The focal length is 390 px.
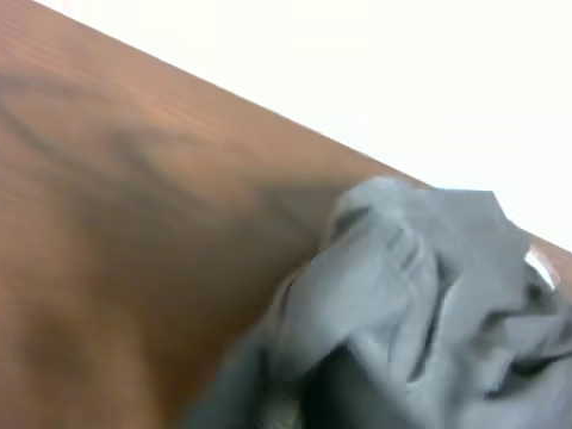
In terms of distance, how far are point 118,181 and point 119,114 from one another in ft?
0.182

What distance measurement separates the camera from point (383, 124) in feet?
1.196

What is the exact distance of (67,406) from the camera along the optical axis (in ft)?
0.588

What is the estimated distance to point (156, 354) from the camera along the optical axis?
8.30 inches

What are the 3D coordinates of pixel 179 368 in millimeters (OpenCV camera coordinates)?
(-59, 85, 214)

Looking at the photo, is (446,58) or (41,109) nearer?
(41,109)

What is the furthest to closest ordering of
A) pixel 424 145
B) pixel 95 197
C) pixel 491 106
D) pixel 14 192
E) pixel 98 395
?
pixel 424 145
pixel 491 106
pixel 95 197
pixel 14 192
pixel 98 395

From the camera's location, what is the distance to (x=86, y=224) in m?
0.224

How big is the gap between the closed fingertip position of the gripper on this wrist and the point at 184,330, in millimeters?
147

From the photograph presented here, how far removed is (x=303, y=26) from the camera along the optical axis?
288mm

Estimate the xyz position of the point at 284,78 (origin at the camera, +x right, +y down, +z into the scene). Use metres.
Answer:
(-0.001, -0.114, 0.324)

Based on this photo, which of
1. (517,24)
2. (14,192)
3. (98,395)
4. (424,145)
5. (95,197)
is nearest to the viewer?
(98,395)

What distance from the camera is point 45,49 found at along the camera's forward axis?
0.267 m

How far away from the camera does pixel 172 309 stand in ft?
0.746

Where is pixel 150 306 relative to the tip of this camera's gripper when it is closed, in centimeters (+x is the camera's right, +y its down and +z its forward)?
(-7.8, 1.9, 12.6)

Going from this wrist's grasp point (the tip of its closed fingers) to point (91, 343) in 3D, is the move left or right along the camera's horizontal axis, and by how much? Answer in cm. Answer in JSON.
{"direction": "left", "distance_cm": 10.0}

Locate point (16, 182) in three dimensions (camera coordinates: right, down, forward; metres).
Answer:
(-0.149, -0.017, 0.215)

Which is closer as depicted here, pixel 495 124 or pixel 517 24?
pixel 517 24

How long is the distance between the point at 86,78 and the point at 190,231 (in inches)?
5.22

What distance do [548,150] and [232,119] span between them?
0.322 m

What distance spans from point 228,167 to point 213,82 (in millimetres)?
81

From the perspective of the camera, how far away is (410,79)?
324 mm

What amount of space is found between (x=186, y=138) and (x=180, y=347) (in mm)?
154

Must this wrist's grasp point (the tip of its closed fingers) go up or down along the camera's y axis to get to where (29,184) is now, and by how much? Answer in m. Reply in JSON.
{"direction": "up", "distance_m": 0.051}

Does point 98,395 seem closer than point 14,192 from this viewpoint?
Yes

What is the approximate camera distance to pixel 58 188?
0.226 metres

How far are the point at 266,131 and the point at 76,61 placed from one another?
0.154m
